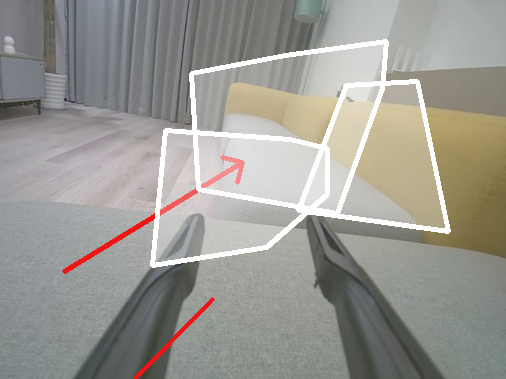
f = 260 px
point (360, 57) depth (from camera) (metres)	2.0
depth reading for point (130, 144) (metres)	2.1
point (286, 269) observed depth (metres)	0.3
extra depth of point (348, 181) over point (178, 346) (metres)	0.7
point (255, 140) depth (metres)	1.3
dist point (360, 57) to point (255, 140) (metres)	1.3
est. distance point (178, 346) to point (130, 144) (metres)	2.1
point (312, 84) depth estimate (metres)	3.0
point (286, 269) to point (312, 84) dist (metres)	3.1
